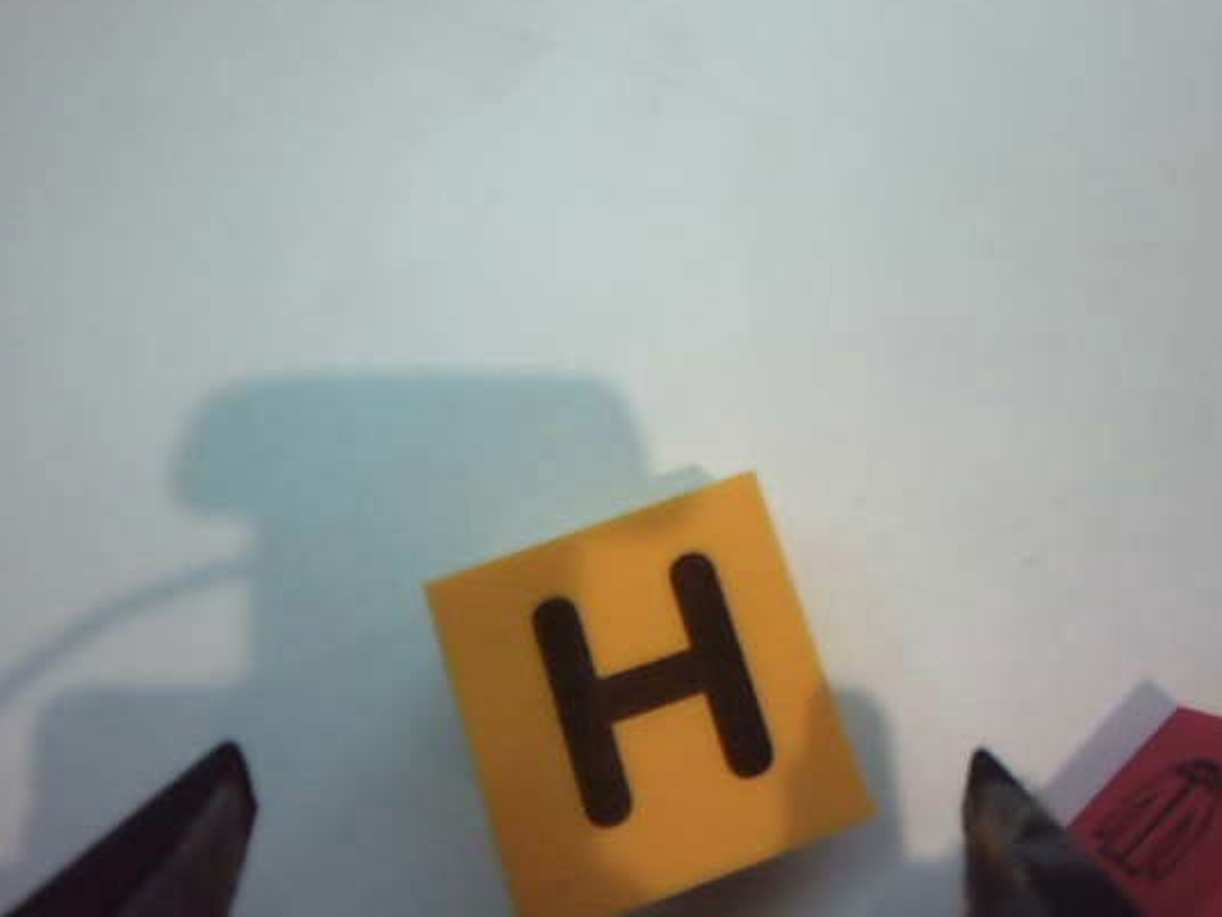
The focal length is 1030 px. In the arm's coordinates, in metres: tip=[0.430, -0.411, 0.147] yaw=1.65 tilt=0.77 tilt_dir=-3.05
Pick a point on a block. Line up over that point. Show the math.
Block: pixel (650, 717)
Going straight down, the gripper lands at: (637, 742)
Error right in the picture ≈ 0.001 m
Error up in the picture ≈ 0.003 m
Picture right, in the arm's axes = (cos(yaw), sin(yaw)) = (cos(1.65), sin(1.65)) = (-0.079, 0.997)
Picture up, in the arm's axes = (-sin(yaw), cos(yaw)) = (-0.997, -0.079)
Move = error right × picture right + error up × picture up = 0.001 × (-0.079, 0.997) + 0.003 × (-0.997, -0.079) = (-0.003, 0.001) m
New position = tip + move = (0.430, -0.411) + (-0.003, 0.001) = (0.427, -0.410) m
Distance to move = √((-0.003)² + 0.001²) = 0.003 m
Lined up already (within 0.02 m)? 0.003 < 0.02, so yes
